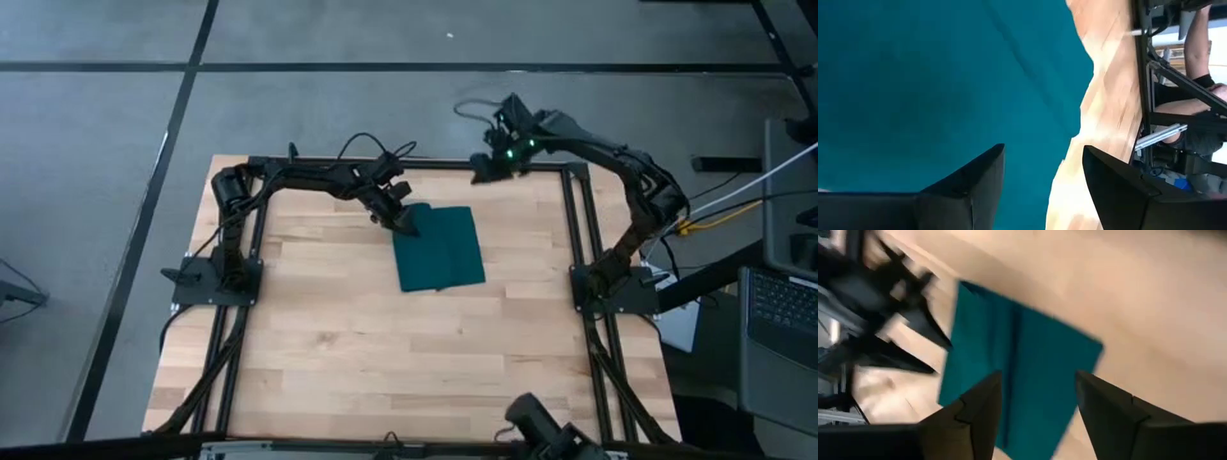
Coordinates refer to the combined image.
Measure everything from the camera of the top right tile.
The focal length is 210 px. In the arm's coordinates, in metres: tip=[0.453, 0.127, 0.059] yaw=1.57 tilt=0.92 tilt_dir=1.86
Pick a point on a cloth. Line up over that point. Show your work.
Cloth: at (933, 83)
Going straight down, the gripper lands at: (970, 137)
Error right in the picture ≈ -0.026 m
Error up in the picture ≈ 0.038 m
Picture right, in the arm's axes = (cos(yaw), sin(yaw)) = (cos(1.57), sin(1.57)) = (0.001, 1.000)
Picture up, in the arm's axes = (-sin(yaw), cos(yaw)) = (-1.000, 0.001)
Move = error right × picture right + error up × picture up = -0.026 × (0.001, 1.000) + 0.038 × (-1.000, 0.001) = (-0.038, -0.026) m
New position = tip + move = (0.453, 0.127) + (-0.038, -0.026) = (0.415, 0.101) m
Distance to move = √((-0.038)² + (-0.026)²) = 0.046 m
Lined up already (within 0.02 m)? 0.046 ≥ 0.02, so no
